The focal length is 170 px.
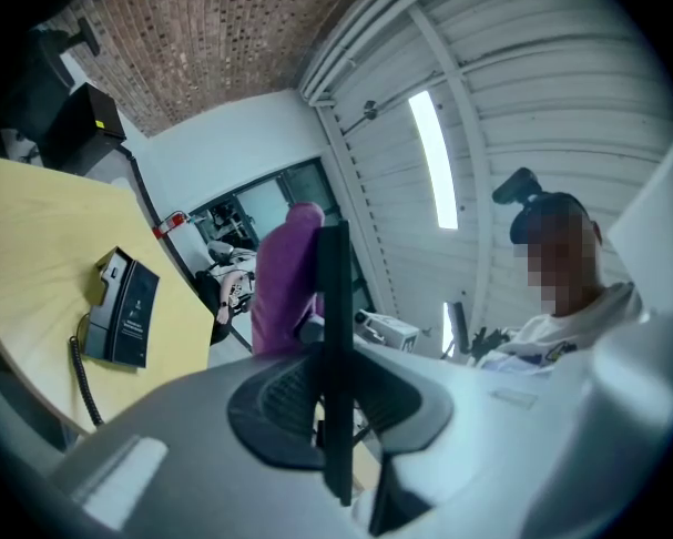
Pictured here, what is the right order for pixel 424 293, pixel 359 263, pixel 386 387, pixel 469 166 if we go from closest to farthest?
pixel 386 387
pixel 469 166
pixel 424 293
pixel 359 263

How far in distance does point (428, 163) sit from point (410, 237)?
48.25 inches

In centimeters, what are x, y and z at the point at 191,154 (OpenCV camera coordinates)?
(-171.7, -135.2, 132.8)

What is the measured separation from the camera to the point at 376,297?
3.545 meters

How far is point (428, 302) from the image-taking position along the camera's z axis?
8.666ft

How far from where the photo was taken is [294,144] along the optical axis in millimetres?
1947

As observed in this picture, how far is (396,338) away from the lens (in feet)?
0.630

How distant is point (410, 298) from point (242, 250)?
2889mm

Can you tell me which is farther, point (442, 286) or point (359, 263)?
point (359, 263)

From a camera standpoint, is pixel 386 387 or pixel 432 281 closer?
pixel 386 387

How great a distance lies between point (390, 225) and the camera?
2480 millimetres

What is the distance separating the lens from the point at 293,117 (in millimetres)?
1804

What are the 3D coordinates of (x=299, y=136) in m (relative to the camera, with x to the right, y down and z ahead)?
(-0.510, -1.883, 1.949)

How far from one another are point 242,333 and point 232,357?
0.579 meters

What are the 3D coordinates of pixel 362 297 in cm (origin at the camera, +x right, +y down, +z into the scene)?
(56.9, 63.3, 368.3)

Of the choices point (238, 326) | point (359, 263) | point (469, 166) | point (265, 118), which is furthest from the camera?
point (359, 263)

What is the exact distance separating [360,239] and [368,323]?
274.4cm

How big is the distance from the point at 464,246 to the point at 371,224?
1543 mm

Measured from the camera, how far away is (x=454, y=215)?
123.5 centimetres

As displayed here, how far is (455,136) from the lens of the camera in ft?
3.508

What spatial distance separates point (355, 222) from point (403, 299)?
1.834m

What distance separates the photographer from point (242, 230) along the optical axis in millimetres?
2175
